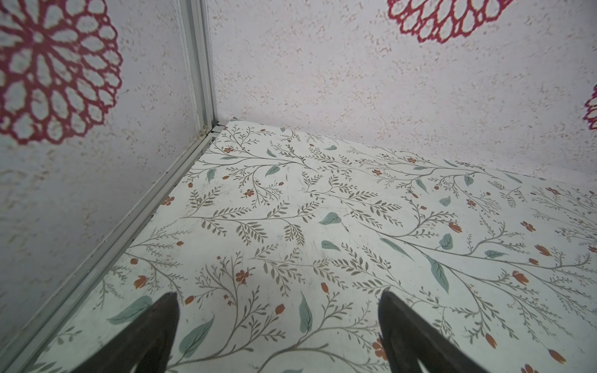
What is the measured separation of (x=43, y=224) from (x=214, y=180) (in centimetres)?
17.9

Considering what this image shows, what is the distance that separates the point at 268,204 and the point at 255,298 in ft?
0.367

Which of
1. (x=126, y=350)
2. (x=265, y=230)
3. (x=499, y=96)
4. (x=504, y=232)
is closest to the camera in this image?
(x=126, y=350)

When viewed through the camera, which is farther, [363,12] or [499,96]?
[499,96]

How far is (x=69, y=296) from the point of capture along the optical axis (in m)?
0.194

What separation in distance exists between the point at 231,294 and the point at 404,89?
410 millimetres

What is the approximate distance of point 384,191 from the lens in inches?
12.35

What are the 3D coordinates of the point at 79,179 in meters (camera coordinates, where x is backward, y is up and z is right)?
(-0.245, 0.005, -0.241)

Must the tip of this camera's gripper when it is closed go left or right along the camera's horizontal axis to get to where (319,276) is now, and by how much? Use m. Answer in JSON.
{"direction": "right", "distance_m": 0.037}

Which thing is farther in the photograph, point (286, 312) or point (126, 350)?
point (286, 312)

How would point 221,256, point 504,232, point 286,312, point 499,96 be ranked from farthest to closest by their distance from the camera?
point 499,96 → point 504,232 → point 221,256 → point 286,312

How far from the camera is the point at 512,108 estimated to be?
1.173 feet

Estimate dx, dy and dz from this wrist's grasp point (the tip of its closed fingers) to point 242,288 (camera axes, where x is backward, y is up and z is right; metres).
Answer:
(-0.109, -0.045, -0.040)

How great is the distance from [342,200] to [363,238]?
0.195ft

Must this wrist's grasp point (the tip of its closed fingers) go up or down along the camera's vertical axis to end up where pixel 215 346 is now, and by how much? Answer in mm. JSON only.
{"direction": "down", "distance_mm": 74}

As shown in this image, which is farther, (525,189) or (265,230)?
(525,189)

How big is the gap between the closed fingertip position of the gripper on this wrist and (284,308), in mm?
115

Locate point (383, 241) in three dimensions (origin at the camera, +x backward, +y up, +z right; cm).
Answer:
(-25.2, -6.5, 12.1)

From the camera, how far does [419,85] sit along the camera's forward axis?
364mm

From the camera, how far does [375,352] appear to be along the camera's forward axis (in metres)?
0.175

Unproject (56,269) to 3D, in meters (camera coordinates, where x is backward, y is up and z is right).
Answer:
(-0.234, -0.090, -0.256)

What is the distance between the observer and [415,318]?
0.237 feet

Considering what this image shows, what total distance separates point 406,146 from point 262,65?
318 mm

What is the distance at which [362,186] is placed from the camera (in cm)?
31.7

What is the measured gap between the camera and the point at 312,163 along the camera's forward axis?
0.349m

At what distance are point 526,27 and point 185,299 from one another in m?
0.542

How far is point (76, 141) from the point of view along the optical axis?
0.235 m
